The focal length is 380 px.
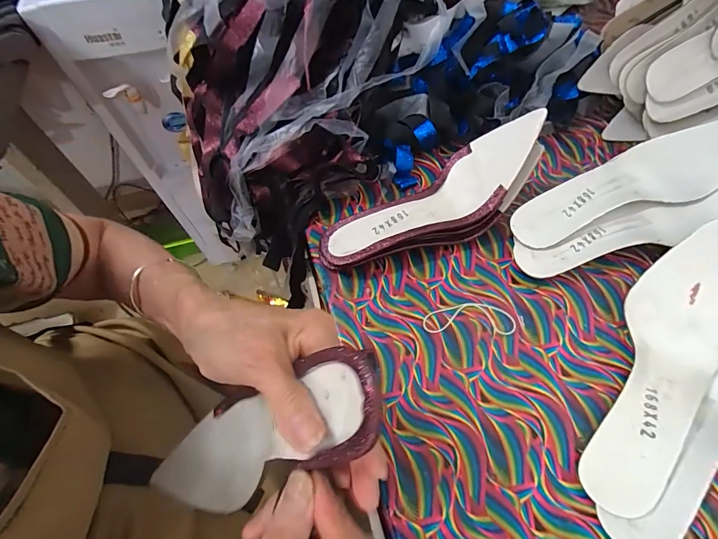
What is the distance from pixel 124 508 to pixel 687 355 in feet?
1.675

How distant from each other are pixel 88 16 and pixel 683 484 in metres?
0.916

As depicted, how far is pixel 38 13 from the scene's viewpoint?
1.875ft

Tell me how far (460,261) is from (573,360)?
0.144 metres

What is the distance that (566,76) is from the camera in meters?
0.469

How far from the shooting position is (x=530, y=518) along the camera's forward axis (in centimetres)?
30.1

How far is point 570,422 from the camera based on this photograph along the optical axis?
334 mm

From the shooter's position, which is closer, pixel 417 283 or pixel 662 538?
pixel 662 538

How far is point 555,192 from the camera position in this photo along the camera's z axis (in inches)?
16.11

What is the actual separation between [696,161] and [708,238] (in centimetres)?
10.3

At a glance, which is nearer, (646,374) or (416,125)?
(646,374)

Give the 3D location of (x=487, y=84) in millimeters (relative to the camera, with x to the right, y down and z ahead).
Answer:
(166, -239, 487)

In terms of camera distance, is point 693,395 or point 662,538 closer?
point 662,538

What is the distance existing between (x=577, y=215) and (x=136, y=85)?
0.769 m

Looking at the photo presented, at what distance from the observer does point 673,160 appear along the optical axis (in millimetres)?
405

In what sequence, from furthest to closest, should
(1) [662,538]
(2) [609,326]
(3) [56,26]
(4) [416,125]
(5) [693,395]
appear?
(3) [56,26] → (4) [416,125] → (2) [609,326] → (5) [693,395] → (1) [662,538]

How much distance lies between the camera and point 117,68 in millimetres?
661

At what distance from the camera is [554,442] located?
1.072 ft

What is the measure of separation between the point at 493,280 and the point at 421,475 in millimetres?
206

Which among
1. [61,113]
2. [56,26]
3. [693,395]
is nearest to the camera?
[693,395]

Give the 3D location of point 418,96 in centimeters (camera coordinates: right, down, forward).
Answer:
(7.3, -21.3, 46.5)

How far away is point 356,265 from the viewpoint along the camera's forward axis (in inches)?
15.99

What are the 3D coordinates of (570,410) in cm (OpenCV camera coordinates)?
(18.9, 12.6, 33.8)
